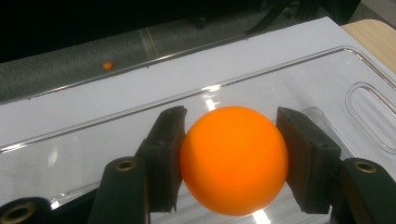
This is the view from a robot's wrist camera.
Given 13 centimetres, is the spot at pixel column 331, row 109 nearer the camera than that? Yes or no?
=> no
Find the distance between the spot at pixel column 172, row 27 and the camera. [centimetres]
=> 132.2
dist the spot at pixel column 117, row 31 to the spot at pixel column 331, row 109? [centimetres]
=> 120.7
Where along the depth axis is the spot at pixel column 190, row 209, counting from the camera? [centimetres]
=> 17.8
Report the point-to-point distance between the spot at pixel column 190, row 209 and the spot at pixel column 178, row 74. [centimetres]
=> 14.4
